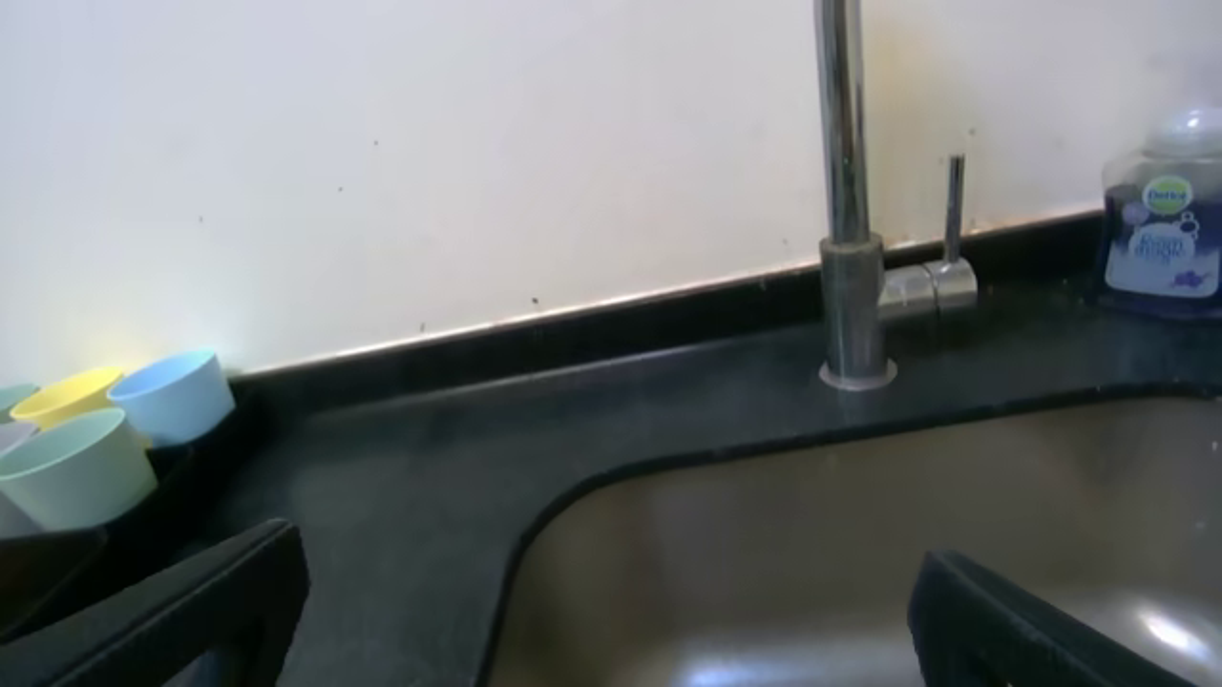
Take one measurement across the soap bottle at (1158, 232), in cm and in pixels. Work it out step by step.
True span ≈ 11.7 cm
Endpoints: (1158, 126), (1158, 313)
Apparent span = 313 − 126 = 187 px
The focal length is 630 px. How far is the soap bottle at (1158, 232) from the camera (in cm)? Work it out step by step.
Depth = focal length × true span / apparent span = 630 × 11.7 / 187 = 39.4 cm
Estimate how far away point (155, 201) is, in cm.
48.4
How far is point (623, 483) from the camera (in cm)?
37.6
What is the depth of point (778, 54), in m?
0.42
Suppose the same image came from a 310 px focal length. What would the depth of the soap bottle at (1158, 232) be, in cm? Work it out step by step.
Depth = focal length × true span / apparent span = 310 × 11.7 / 187 = 19.4 cm
